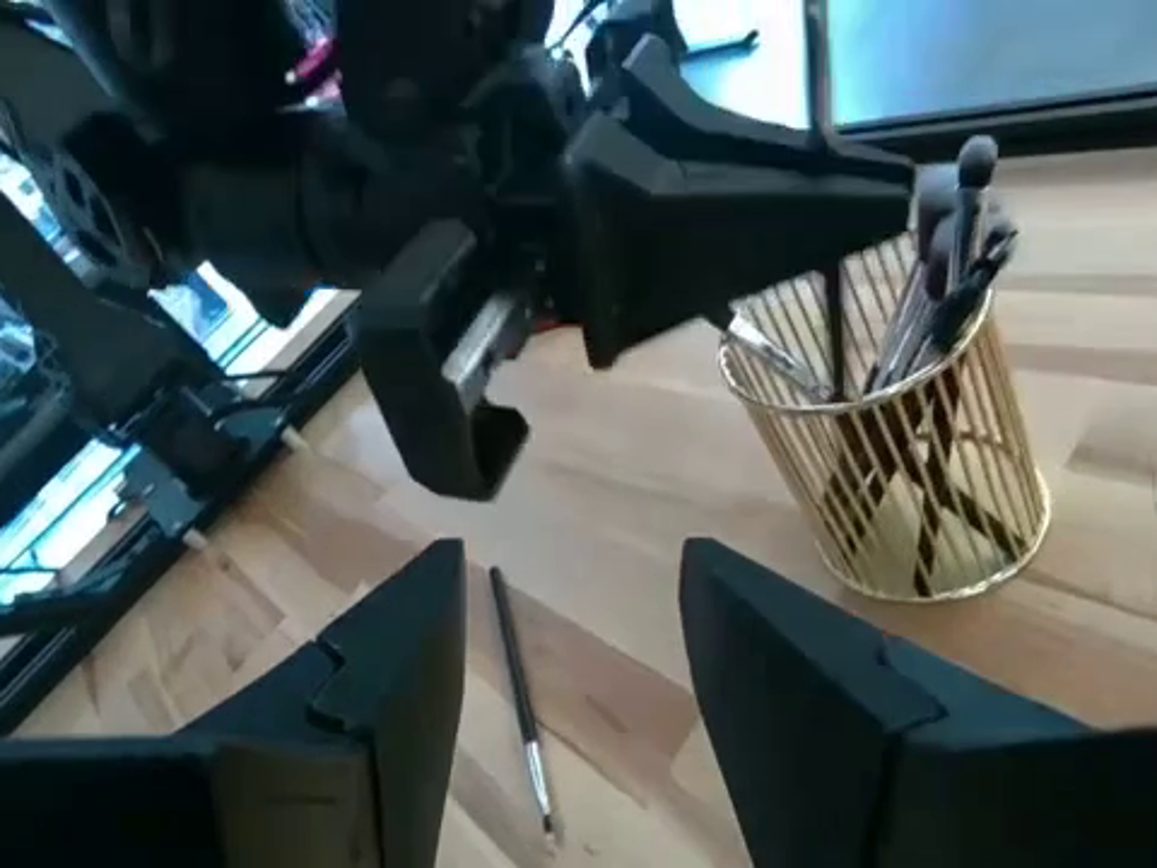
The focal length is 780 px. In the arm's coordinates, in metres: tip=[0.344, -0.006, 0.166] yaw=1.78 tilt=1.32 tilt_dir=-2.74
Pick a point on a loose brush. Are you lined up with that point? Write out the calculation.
Loose brush: pixel (521, 700)
Going straight down, the gripper lands: below the image
Gap right in the image: about -0.127 m
Gap up in the image: about 0.114 m
Image right, in the arm's axes = (cos(yaw), sin(yaw)) = (cos(1.78), sin(1.78)) = (-0.208, 0.978)
Image up, in the arm's axes = (-sin(yaw), cos(yaw)) = (-0.978, -0.208)
Move = gap right * image right + gap up * image up = -0.127 * (-0.208, 0.978) + 0.114 * (-0.978, -0.208) = (-0.085, -0.148) m
New position = tip + move = (0.344, -0.006) + (-0.085, -0.148) = (0.259, -0.154) m
Distance to move = sqrt((-0.085)^2 + (-0.148)^2) = 0.171 m
Lined up (within 0.02 m)? 0.171 >= 0.02, so no
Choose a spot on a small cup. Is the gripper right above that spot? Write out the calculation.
Small cup: pixel (902, 447)
Going straight down, the gripper lands: below the image
Gap right in the image: about 0.048 m
Gap up in the image: about 0.104 m
Image right, in the arm's axes = (cos(yaw), sin(yaw)) = (cos(1.78), sin(1.78)) = (-0.208, 0.978)
Image up, in the arm's axes = (-sin(yaw), cos(yaw)) = (-0.978, -0.208)
Move = gap right * image right + gap up * image up = 0.048 * (-0.208, 0.978) + 0.104 * (-0.978, -0.208) = (-0.112, 0.025) m
New position = tip + move = (0.344, -0.006) + (-0.112, 0.025) = (0.232, 0.019) m
Distance to move = sqrt((-0.112)^2 + 0.025^2) = 0.115 m
Lined up (within 0.02 m)? 0.115 >= 0.02, so no
